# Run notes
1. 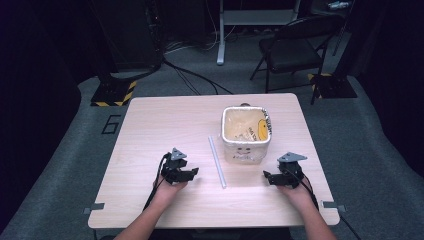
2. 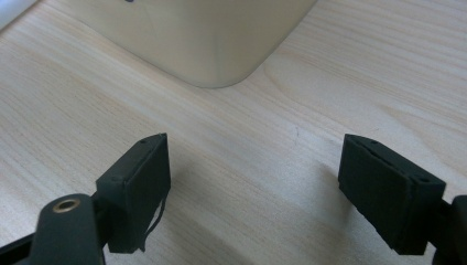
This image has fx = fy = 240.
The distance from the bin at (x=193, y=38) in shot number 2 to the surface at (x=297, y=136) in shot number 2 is 0.066 metres.
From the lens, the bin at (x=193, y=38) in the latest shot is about 0.103 metres away.
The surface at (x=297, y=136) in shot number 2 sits 0.118 metres from the camera.
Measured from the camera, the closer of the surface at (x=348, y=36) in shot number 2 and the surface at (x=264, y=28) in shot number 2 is the surface at (x=264, y=28) in shot number 2.
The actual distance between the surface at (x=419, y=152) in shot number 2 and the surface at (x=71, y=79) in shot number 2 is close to 0.185 metres.
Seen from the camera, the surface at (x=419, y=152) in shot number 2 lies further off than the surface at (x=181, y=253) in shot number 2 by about 0.022 metres.
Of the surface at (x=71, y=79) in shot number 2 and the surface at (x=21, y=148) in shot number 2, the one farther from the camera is the surface at (x=71, y=79) in shot number 2.
